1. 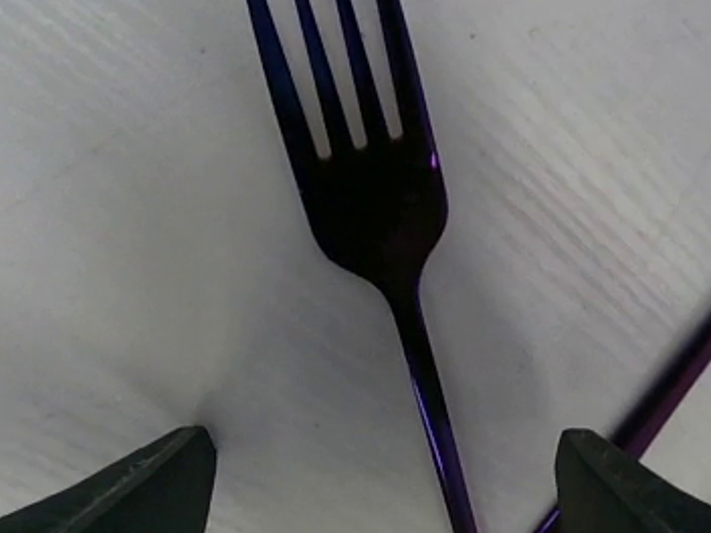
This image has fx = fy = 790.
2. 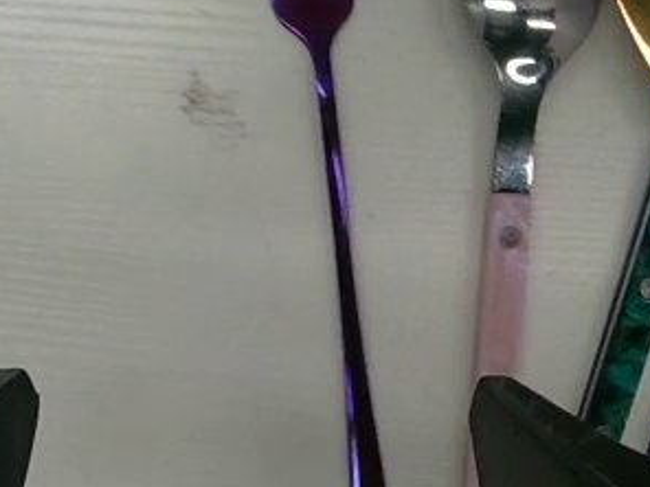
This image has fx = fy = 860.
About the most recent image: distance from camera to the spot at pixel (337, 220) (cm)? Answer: 24.5
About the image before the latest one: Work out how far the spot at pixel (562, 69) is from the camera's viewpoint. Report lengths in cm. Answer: 13.0
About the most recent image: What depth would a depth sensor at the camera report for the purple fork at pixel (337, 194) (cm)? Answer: 24.4
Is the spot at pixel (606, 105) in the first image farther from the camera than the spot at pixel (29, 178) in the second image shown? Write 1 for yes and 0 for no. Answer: 0
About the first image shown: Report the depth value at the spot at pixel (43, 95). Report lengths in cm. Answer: 12.5
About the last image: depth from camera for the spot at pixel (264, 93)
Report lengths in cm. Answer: 24.1
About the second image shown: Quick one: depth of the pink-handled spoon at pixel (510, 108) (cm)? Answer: 23.8
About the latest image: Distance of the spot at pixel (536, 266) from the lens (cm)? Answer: 25.4
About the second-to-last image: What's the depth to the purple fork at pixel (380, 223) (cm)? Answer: 13.5
